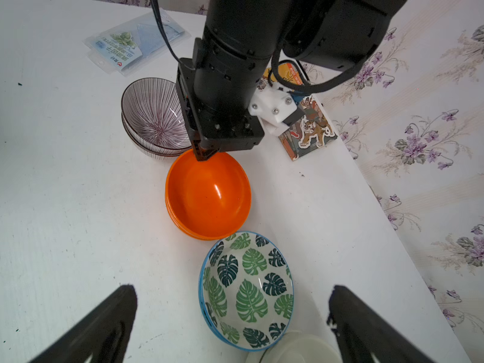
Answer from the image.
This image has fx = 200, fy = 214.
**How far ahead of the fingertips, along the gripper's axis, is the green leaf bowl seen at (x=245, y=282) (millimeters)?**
about 135 mm

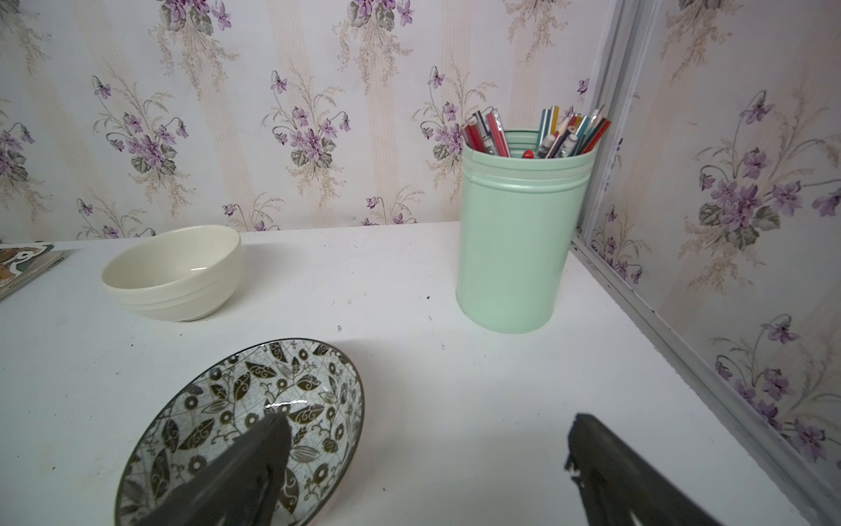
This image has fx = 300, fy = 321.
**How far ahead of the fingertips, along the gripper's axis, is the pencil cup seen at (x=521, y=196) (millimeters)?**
about 153 mm

